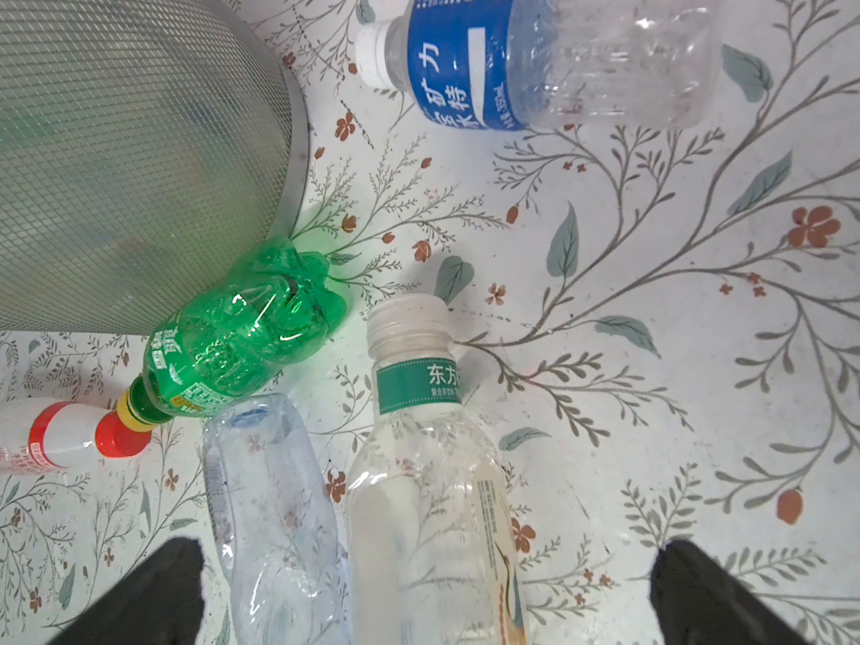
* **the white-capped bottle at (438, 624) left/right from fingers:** 0.2 centimetres right.
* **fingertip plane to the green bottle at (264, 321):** 15.2 centimetres.
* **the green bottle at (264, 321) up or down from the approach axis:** Down.
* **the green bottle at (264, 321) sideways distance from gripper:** 8.8 centimetres left.
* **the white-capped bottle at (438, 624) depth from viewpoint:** 16.8 centimetres.
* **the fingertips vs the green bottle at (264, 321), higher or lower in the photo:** Lower.
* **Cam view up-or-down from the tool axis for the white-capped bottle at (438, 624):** Down.
